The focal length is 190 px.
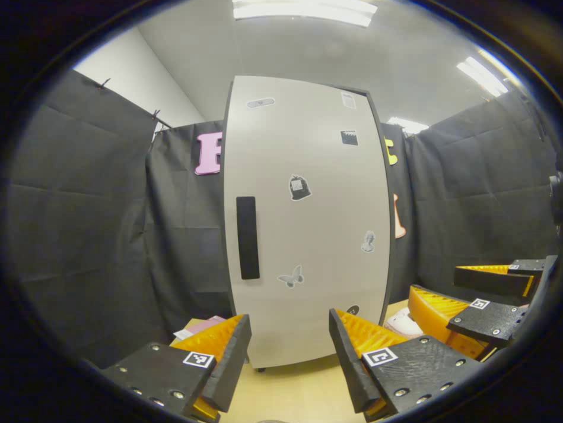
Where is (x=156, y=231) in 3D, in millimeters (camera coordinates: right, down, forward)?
(-720, 127, 914)

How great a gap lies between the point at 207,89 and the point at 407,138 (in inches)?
100.75

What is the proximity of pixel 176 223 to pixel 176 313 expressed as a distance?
24.25 inches

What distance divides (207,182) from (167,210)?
0.996 feet

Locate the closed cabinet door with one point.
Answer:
[309,223]

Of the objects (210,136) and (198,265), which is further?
(210,136)

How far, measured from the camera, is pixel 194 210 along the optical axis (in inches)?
38.62

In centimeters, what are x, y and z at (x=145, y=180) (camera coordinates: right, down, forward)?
(-86.4, -22.8, 96.6)

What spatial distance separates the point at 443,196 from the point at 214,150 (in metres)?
1.463

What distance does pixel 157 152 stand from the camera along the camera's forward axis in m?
1.015

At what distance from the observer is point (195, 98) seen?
2172 mm

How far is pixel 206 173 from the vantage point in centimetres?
105.7

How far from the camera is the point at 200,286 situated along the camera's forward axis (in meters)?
0.894

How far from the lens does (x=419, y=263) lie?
0.847 metres

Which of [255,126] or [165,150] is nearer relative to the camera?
[255,126]

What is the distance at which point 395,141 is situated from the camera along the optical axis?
1.072 m

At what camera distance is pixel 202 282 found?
0.898 metres

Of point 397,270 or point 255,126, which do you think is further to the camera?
point 397,270
